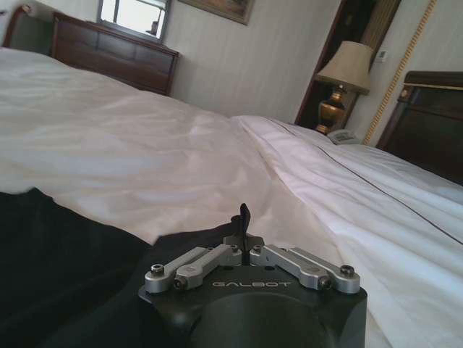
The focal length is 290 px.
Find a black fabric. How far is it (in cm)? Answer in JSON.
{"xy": [73, 270], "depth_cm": 26.1}
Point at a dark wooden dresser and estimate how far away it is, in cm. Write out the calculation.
Location: (142, 63)
Opposite edges: (53, 36), (172, 73)
Span in the image = √((172 - 53)² + (73 - 36)²) = 125 px
True span ≈ 109.1 cm
Distance = focal length × true span / span in the image = 290 × 109.1 / 125 = 253.1 cm
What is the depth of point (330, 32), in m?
3.041
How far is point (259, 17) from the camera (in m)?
3.031
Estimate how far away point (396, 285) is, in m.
0.337
